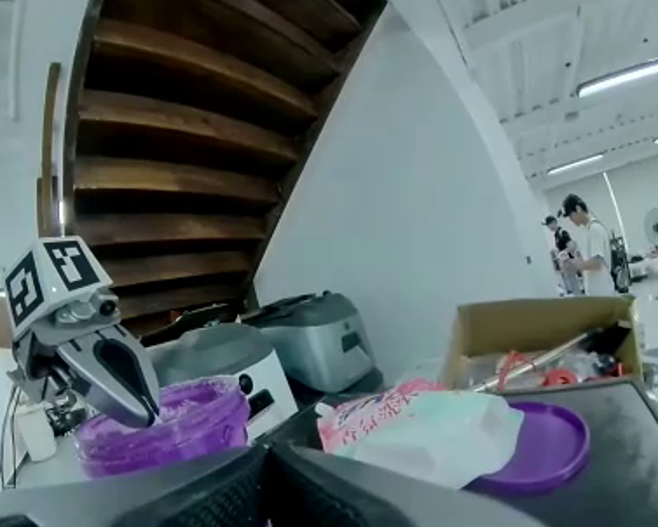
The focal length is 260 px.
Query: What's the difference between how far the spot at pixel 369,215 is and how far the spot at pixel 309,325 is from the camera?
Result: 0.36 m
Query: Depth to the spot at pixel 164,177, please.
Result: 1.10 m
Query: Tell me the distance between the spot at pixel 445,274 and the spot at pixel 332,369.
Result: 0.71 m
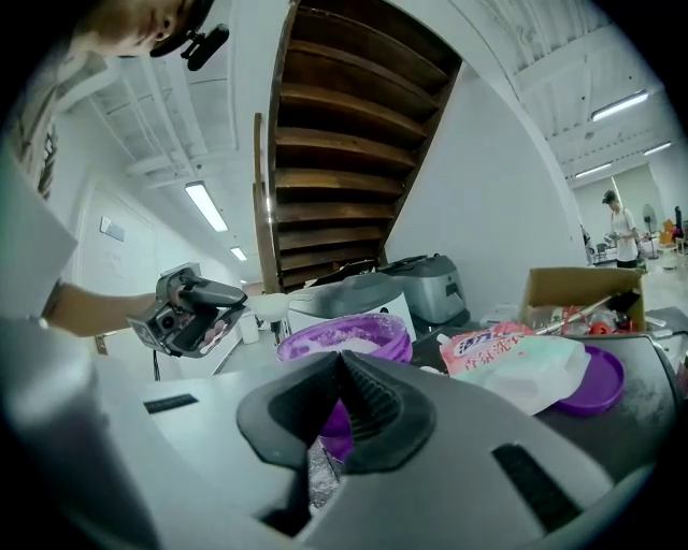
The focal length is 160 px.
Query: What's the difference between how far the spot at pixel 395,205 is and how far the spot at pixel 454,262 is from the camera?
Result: 0.43 m
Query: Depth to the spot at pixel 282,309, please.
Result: 0.21 m
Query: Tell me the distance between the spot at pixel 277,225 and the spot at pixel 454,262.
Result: 1.47 m
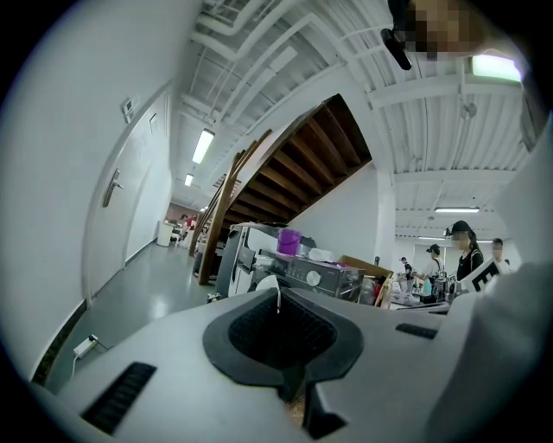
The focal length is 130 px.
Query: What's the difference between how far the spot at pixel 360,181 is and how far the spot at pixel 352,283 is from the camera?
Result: 1.22 m
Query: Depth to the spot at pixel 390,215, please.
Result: 1.94 m
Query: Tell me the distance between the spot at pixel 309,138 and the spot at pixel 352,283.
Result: 1.64 m
